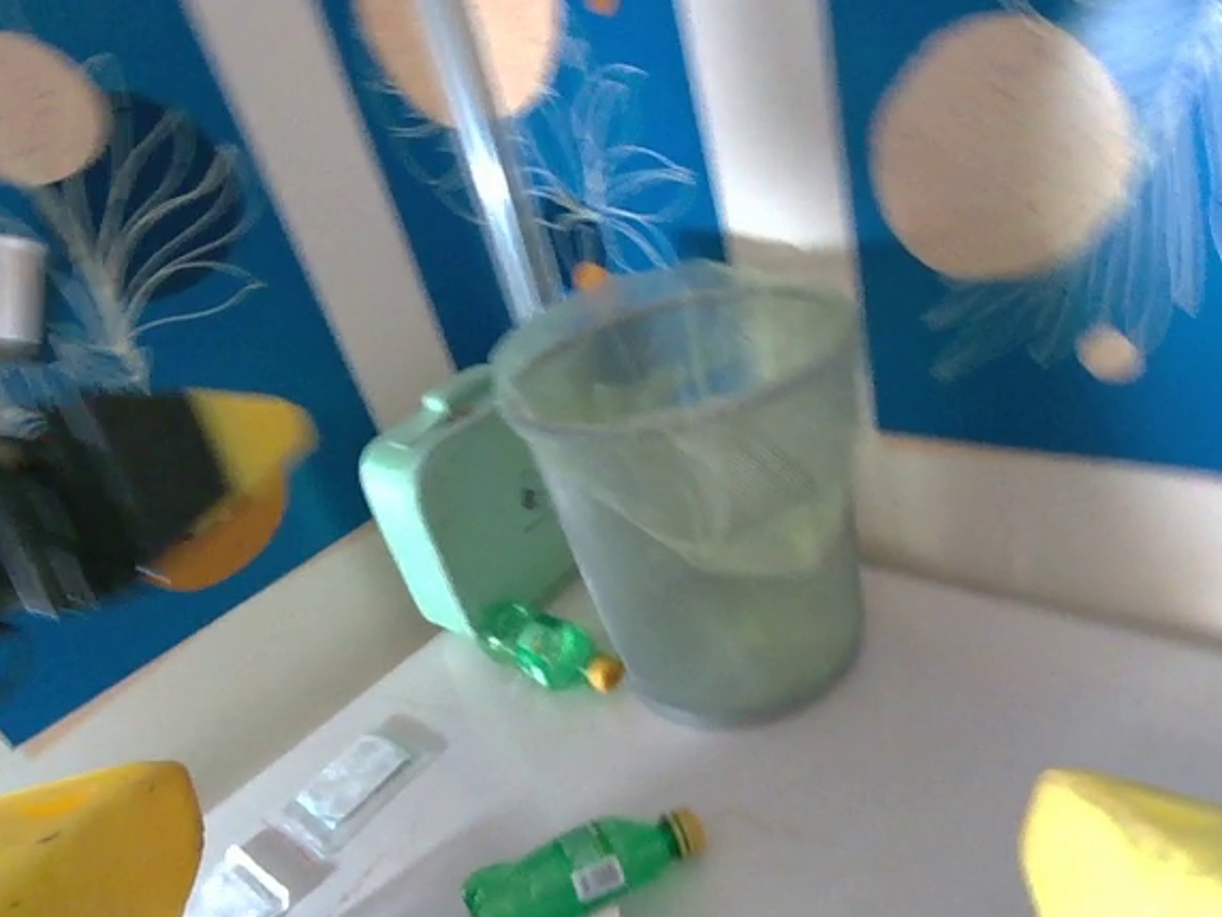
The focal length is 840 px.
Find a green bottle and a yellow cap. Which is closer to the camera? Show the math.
Green bottle: pixel (524, 900), depth ~ 51.6 cm
Yellow cap: pixel (603, 672), depth ~ 71.0 cm
Compare the depths: 51.6 < 71.0
Closer to the camera: green bottle
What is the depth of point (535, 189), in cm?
88.8
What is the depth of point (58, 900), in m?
0.072
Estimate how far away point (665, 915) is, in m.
0.546
